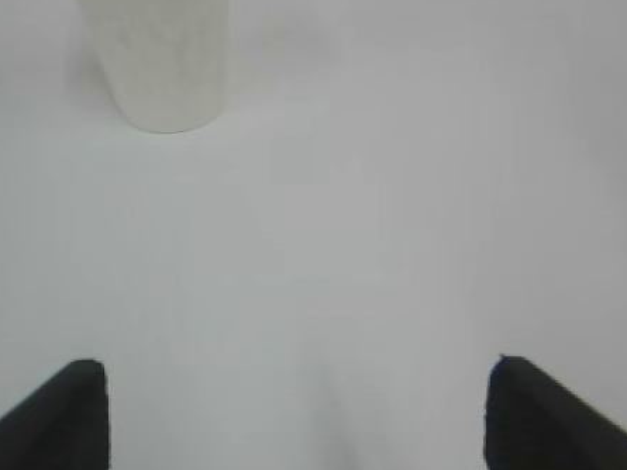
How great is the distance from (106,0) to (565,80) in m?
0.226

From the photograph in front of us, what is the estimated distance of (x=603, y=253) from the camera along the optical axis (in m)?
0.274

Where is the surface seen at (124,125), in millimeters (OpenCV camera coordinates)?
(-91, -53, 330)

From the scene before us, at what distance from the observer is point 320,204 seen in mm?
293

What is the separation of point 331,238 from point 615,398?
114 millimetres

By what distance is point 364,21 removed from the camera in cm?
40.1

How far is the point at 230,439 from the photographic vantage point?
0.216 m

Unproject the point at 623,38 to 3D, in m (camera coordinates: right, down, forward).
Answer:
(0.168, -0.107, 0.386)

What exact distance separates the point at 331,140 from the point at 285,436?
153 mm

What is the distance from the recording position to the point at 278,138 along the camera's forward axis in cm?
32.5

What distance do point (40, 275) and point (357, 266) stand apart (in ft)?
0.400

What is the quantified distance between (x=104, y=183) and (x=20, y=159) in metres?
0.045

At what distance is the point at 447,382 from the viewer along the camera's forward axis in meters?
0.233

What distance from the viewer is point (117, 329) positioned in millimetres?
245

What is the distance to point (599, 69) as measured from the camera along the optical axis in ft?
1.197

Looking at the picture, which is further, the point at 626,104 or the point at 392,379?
the point at 626,104

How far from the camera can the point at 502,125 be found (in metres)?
0.332

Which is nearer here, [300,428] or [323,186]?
[300,428]

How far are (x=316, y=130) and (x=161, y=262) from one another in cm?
10.5

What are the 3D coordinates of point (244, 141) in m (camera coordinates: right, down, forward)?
(-0.032, -0.044, 0.324)
